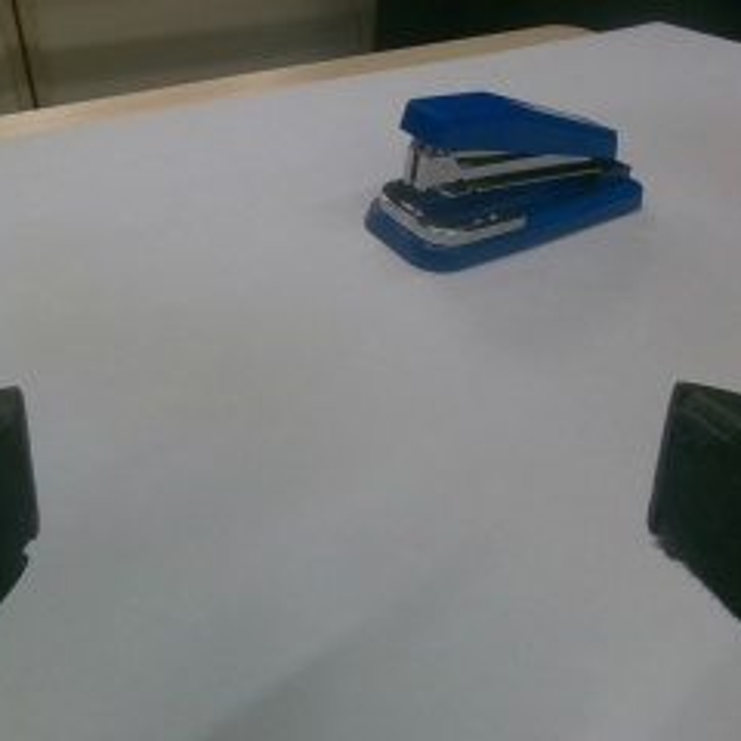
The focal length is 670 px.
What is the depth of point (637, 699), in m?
0.147
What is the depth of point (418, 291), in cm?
26.7
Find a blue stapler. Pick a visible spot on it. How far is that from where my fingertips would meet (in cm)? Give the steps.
Where the fingertips would meet: pixel (332, 415), depth ≈ 11.4 cm
Blue stapler: pixel (517, 177), depth ≈ 29.0 cm
Forward = object depth - fingertip depth = 29.0 - 11.4 = 17.6 cm
Right of the fingertips ≈ 9.5 cm
Down from the fingertips ≈ -9.1 cm
Distance = √(forward² + right² + down²) = √(17.6² + 9.5² + (-9.1)²) = 22.0 cm
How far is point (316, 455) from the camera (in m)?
0.201
